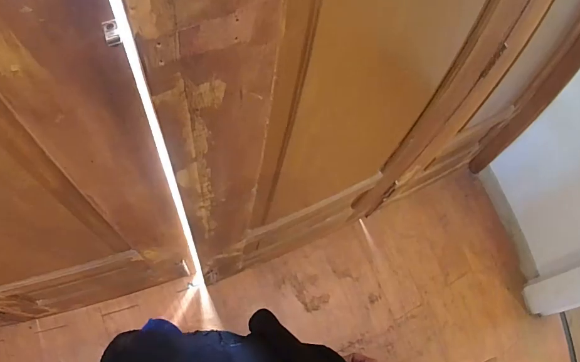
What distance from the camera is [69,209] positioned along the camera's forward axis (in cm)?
52.9

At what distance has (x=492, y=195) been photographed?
5.411 feet

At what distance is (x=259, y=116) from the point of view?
1.471 feet

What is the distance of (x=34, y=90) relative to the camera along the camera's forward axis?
0.29 meters

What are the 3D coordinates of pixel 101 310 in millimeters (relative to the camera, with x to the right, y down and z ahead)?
(-672, 505, 1265)

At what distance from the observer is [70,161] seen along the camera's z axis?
0.42 metres

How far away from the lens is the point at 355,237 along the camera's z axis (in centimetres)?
156.4

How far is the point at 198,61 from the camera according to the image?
0.31 metres

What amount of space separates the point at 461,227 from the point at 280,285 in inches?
34.03

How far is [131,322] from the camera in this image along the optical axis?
125.4cm

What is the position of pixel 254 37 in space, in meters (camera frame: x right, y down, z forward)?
(-0.027, -0.125, 0.322)

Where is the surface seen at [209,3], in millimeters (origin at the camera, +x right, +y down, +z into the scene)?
(-54, -131, 261)

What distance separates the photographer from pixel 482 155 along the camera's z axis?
62.24 inches
